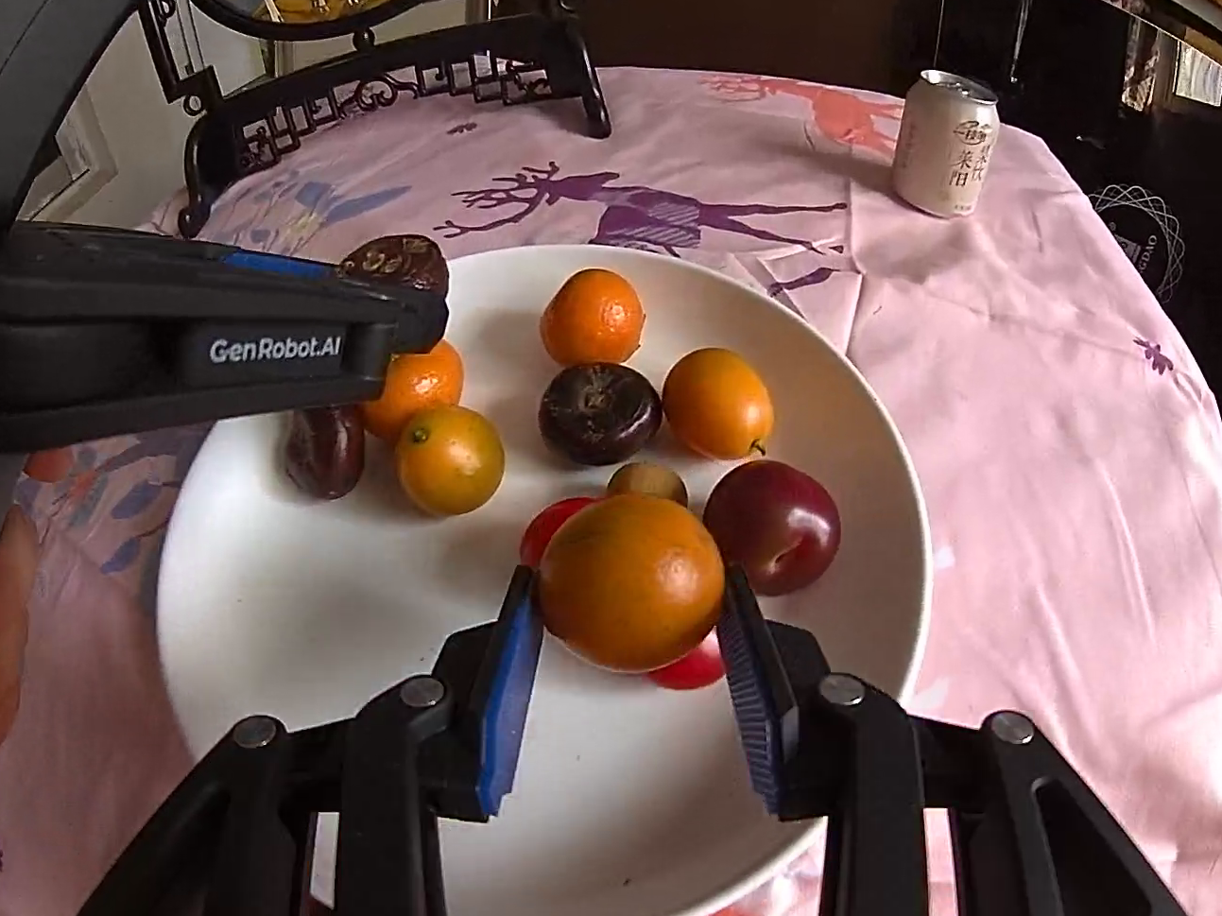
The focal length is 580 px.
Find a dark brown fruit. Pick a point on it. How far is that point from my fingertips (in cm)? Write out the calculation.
Where the fingertips would meet: at (638, 595), depth ≈ 12.9 cm
Dark brown fruit: at (602, 412), depth ≈ 19.4 cm
Forward = object depth - fingertip depth = 19.4 - 12.9 = 6.5 cm
Right of the fingertips ≈ -1.2 cm
Down from the fingertips ≈ -4.4 cm
Straight-line distance = sqrt(forward^2 + right^2 + down^2) = sqrt(6.5^2 + (-1.2)^2 + (-4.4)^2) = 7.9 cm
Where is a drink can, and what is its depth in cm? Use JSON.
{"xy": [949, 130], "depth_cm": 28.1}
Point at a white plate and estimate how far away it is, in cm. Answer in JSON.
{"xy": [633, 826], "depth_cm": 12.9}
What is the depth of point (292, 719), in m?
0.145
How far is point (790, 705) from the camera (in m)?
0.073
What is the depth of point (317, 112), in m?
0.400
